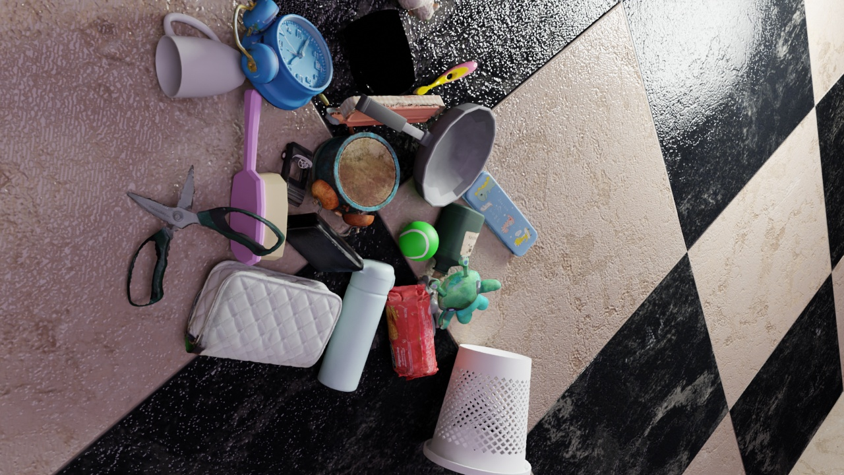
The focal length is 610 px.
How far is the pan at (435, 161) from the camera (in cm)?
89.3
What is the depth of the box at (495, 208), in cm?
110.8
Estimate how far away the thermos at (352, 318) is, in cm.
95.6
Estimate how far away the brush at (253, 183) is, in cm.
80.2
